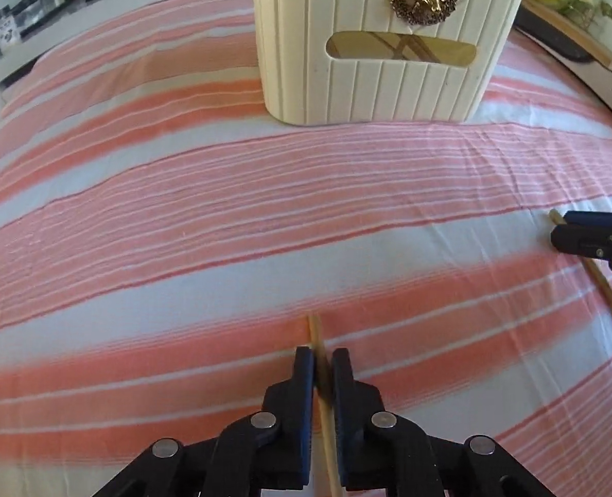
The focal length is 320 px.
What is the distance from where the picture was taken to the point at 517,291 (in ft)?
0.445

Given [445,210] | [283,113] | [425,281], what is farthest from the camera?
[283,113]

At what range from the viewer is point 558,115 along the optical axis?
232mm

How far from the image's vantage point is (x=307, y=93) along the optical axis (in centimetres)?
17.1

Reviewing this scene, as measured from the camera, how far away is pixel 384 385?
0.377ft

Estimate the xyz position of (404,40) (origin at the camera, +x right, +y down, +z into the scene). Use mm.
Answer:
(53, -118, 144)

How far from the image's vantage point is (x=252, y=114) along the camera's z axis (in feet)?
0.648

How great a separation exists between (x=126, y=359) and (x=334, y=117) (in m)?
0.177

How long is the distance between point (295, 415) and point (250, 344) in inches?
1.94

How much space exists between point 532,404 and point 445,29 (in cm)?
20.0

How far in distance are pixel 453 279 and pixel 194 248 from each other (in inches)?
4.85

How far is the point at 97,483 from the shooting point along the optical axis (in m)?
0.087

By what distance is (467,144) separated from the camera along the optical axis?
18.9cm

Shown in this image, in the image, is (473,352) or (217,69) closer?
(473,352)

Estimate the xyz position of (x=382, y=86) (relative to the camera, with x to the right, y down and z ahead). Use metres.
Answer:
(0.045, -0.099, 0.171)

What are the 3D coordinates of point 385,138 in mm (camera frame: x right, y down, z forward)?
(48, -69, 186)

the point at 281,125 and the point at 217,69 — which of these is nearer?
the point at 281,125

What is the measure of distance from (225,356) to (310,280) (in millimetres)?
49

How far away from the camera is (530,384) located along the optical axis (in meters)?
0.111

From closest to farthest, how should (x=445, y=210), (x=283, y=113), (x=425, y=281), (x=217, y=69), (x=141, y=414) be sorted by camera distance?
(x=141, y=414) < (x=425, y=281) < (x=445, y=210) < (x=283, y=113) < (x=217, y=69)

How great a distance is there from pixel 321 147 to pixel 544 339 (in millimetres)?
162

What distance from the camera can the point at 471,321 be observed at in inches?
5.02
